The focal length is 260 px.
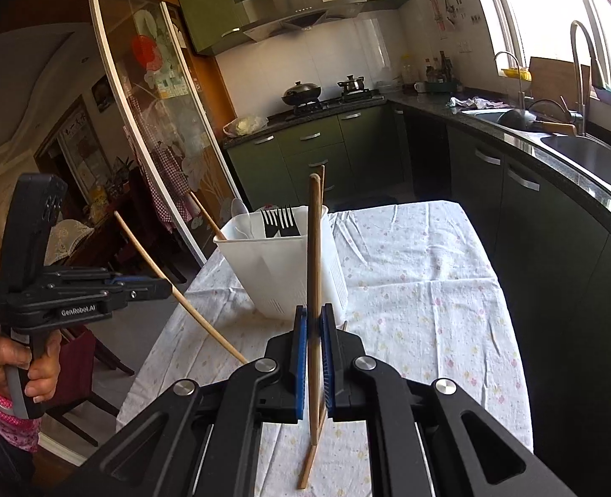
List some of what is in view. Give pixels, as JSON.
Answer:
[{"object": "glass sliding door", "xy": [152, 151]}]

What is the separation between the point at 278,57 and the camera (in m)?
1.815

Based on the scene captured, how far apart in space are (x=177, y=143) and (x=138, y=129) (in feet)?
1.080

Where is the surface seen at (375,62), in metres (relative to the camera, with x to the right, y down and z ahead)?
(0.609, -1.641, 1.795)

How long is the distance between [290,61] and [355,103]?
2.633ft

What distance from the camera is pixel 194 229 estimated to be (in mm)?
1331

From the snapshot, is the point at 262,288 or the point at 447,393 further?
the point at 262,288

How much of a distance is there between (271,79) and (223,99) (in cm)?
45.8

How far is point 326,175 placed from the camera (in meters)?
1.943

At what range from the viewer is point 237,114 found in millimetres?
2135

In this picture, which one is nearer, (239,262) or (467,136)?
(239,262)

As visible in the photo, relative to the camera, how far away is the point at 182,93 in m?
1.357

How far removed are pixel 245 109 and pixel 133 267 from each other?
6.472 ft

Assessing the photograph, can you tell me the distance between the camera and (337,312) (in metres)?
0.332

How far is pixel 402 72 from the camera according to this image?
5.887 ft

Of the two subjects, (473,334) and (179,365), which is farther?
(179,365)

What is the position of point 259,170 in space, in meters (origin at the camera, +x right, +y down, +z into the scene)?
(-0.358, -0.601, 1.926)

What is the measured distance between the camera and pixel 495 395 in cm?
19.0
